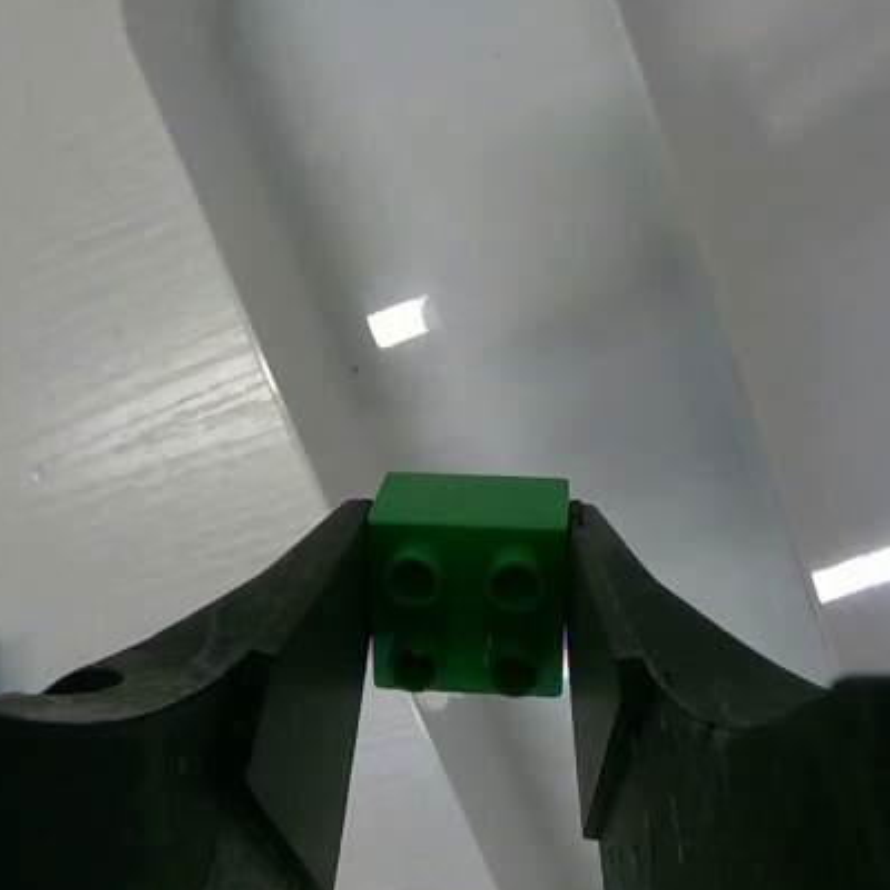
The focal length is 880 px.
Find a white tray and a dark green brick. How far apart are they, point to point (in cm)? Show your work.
White tray: at (439, 174), depth ≈ 20.0 cm
Dark green brick: at (470, 586), depth ≈ 13.4 cm
Difference across the image ≈ 8.1 cm
Depth difference = 20.0 − 13.4 = 6.6 cm
Distance = √(difference across the image² + depth difference²) = √(8.1² + 6.6²) = 10.4 cm
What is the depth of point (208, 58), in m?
0.196
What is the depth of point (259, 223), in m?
0.205
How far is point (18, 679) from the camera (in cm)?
24.0
